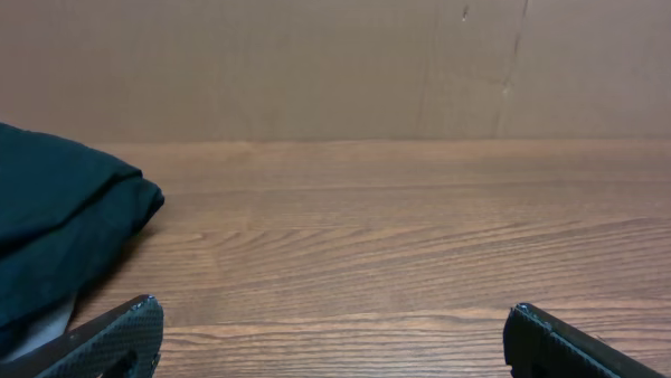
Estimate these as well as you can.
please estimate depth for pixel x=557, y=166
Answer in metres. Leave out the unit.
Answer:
0.565
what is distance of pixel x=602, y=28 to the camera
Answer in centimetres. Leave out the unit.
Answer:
58.3
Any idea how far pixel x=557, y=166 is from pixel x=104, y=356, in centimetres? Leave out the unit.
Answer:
63.5
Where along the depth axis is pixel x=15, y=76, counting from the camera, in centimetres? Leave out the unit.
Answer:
52.9
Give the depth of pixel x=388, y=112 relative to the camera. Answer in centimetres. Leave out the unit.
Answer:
61.4
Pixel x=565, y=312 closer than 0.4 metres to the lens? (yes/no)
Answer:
yes
